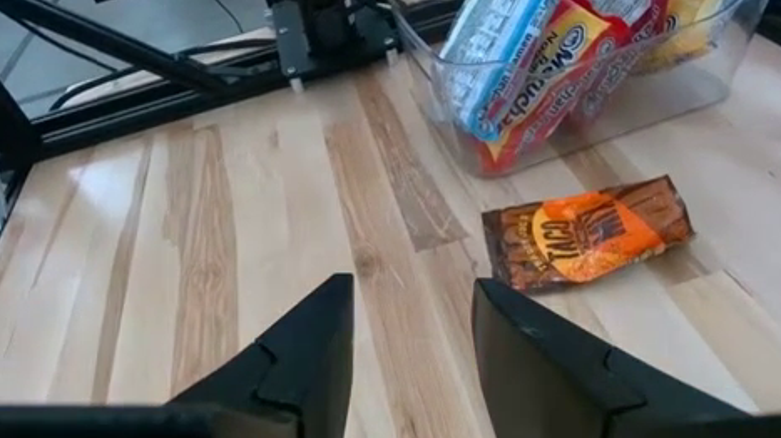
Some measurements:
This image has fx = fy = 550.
Give me a length estimate for the orange snack packet at pixel x=562, y=239.
Answer: About 119 mm.
The orange snack packet at pixel x=562, y=239 is how far from the camera?
Answer: About 359 mm.
